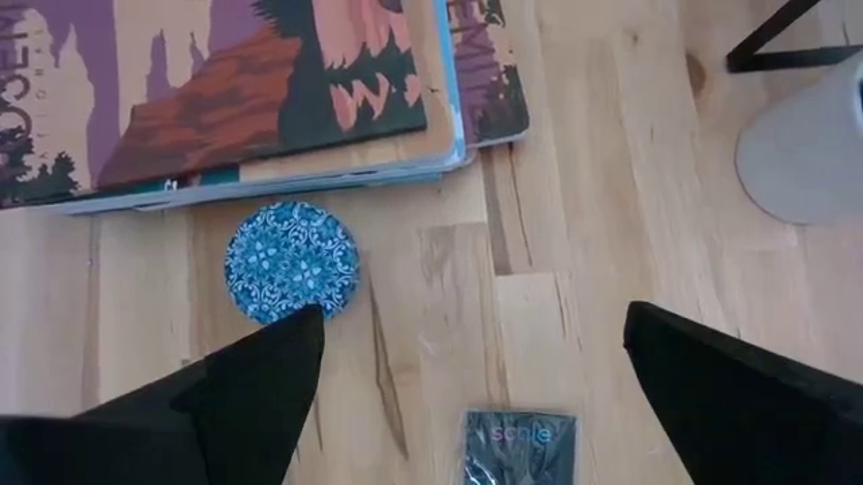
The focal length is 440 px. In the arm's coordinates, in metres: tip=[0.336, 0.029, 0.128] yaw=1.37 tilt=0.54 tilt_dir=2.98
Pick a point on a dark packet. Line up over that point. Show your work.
Dark packet: at (519, 450)
Going straight down, the gripper lands at: (457, 321)
Gap right in the picture ≈ 0.032 m
Gap up in the picture ≈ -0.066 m
Picture right, in the arm's axes = (cos(yaw), sin(yaw)) = (cos(1.37), sin(1.37)) = (0.199, 0.980)
Picture up, in the arm's axes = (-sin(yaw), cos(yaw)) = (-0.980, 0.199)
Move = gap right × picture right + gap up × picture up = 0.032 × (0.199, 0.980) + (-0.066) × (-0.980, 0.199) = (0.071, 0.018) m
Goal = tip + move = (0.336, 0.029) + (0.071, 0.018) = (0.407, 0.047) m
Length of the move = √(0.071² + 0.018²) = 0.073 m
Lined up before moving (within 0.02 m)? 0.073 ≥ 0.02, so no
